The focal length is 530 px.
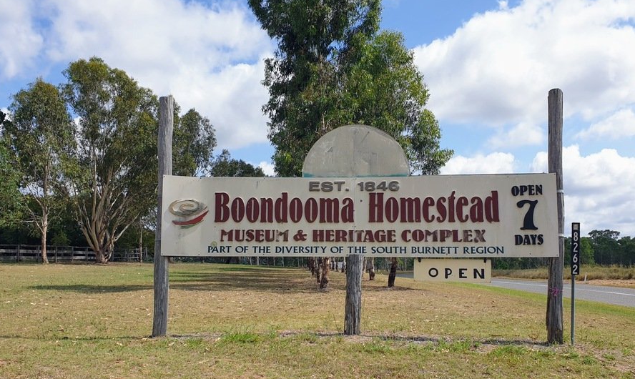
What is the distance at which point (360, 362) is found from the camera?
21.2 ft

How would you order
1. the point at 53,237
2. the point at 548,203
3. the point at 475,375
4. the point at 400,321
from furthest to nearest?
the point at 53,237 > the point at 400,321 > the point at 548,203 > the point at 475,375

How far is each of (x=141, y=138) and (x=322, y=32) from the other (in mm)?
23063

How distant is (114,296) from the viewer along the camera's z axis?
50.2 feet

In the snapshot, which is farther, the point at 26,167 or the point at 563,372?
the point at 26,167

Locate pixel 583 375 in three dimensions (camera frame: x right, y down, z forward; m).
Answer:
(3.08, 2.15, 6.16)

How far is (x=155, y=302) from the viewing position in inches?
322

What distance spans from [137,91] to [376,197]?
34.5 m

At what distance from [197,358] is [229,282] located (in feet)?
56.6

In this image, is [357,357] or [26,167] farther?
[26,167]

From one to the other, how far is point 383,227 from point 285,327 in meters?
2.61

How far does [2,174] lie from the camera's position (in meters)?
32.6

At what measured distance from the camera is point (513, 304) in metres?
15.4

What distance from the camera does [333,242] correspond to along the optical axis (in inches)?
320

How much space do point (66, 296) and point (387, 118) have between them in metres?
12.5

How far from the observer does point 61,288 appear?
17053 mm

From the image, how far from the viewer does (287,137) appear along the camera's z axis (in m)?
21.3

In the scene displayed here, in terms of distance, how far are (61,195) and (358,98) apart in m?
28.8

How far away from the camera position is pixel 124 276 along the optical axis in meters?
26.0

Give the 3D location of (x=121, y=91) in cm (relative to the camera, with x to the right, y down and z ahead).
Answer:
(-1416, -707, 3859)

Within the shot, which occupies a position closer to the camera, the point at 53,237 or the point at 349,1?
the point at 349,1

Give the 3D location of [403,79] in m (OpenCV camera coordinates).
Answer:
(3.49, -4.48, 21.66)

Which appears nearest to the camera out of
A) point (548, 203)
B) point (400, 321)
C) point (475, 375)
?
point (475, 375)
